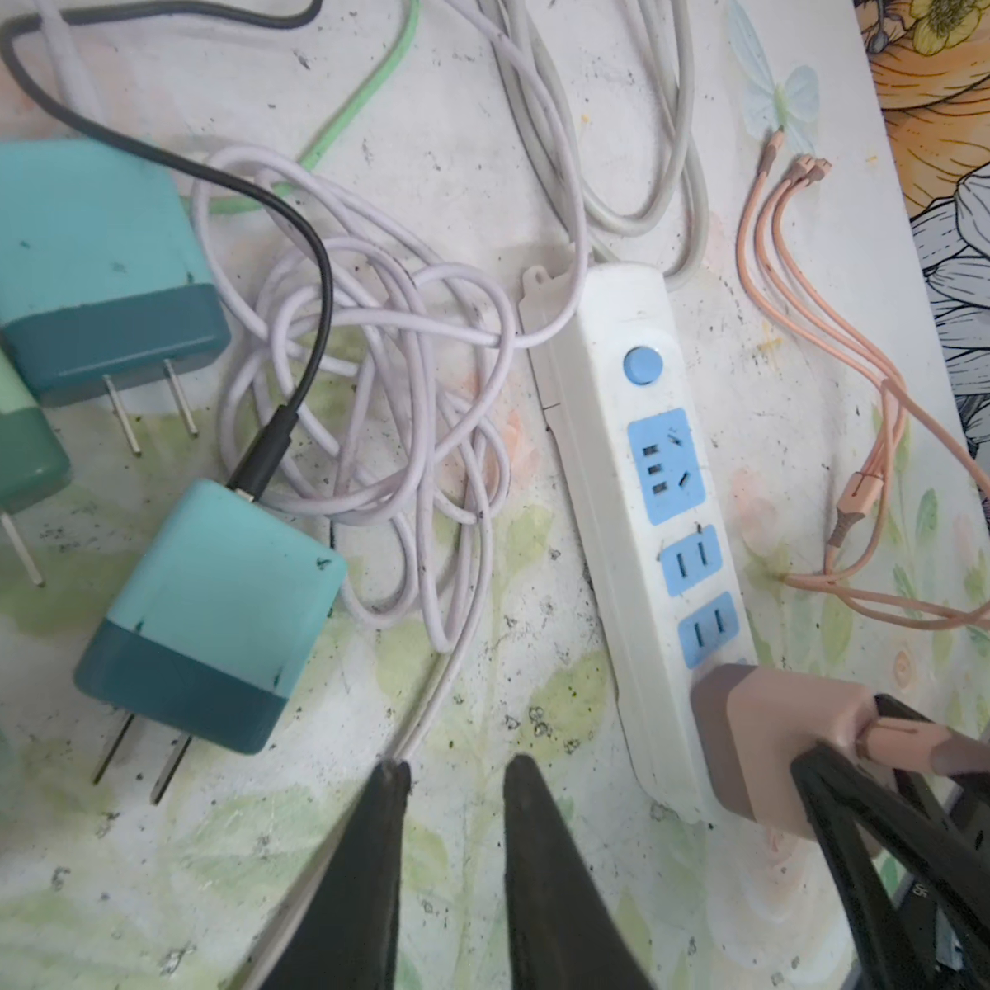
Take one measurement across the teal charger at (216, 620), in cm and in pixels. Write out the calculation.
Actual size: about 3.9 cm
Opposite edges: (130, 577), (304, 665)
Size in pixels = sqrt((304 - 130)^2 + (665 - 577)^2) = 195 px
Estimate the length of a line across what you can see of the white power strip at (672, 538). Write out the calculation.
Actual size: about 5.4 cm
Opposite edges: (587, 559), (723, 526)
Size in pixels = sqrt((723 - 587)^2 + (559 - 526)^2) = 140 px
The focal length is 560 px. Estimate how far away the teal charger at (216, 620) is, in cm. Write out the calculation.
Depth = focal length * actual size / size in pixels = 560 * 3.9 / 195 = 11.2 cm
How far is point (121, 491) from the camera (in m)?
0.13
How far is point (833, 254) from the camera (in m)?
0.36
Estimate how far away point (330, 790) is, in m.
0.15
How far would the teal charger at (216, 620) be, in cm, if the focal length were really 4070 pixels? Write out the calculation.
Depth = focal length * actual size / size in pixels = 4070 * 3.9 / 195 = 81.4 cm
